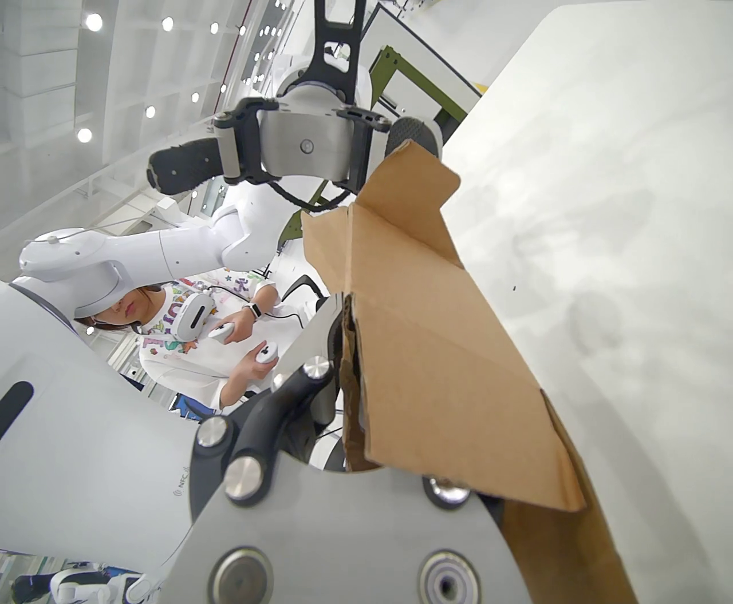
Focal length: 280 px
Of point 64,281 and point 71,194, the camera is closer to point 64,281.
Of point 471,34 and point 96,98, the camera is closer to point 471,34.
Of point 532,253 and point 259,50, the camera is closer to point 532,253.
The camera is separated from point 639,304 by 17 cm.
